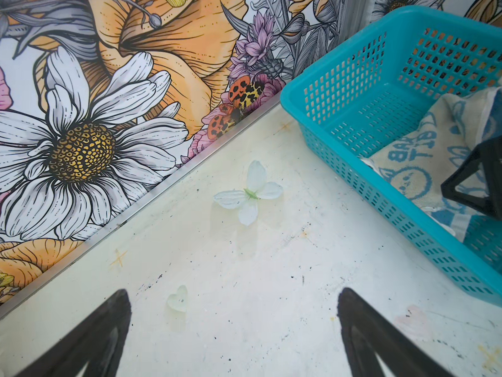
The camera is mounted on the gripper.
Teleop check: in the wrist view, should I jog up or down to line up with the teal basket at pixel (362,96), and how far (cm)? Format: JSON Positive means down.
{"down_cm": -4.5}

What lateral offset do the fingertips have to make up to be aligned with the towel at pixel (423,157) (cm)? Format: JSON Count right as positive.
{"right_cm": 25.9}

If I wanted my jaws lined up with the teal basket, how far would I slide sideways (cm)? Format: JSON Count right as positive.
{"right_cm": 24.0}

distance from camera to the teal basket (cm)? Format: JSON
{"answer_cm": 38.7}

